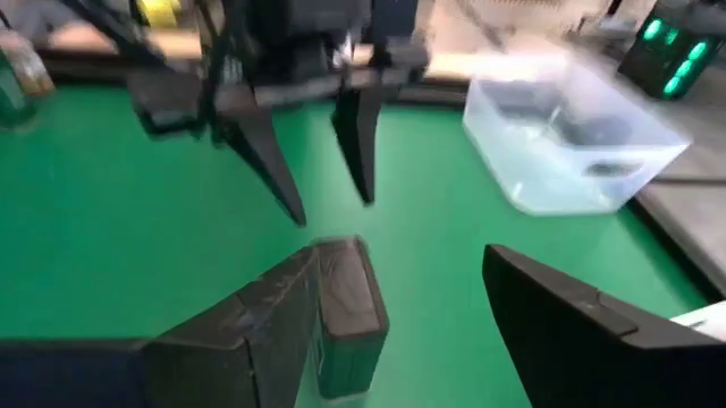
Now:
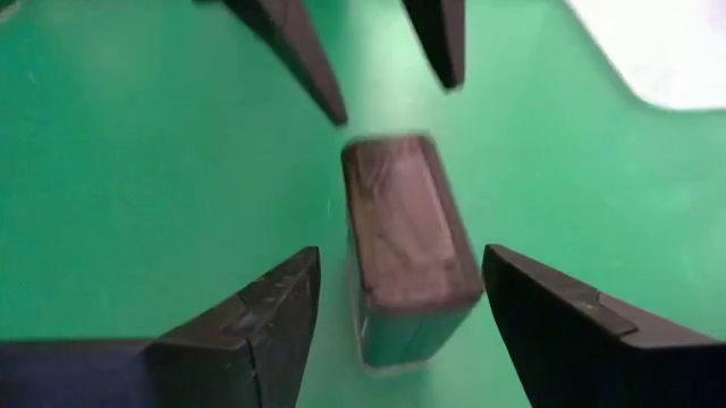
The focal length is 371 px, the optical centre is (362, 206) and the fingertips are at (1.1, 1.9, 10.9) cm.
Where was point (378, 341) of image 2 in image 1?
[328, 372]
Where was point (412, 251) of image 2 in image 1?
[351, 305]
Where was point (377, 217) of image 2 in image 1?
[330, 286]
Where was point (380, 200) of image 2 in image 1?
[332, 276]
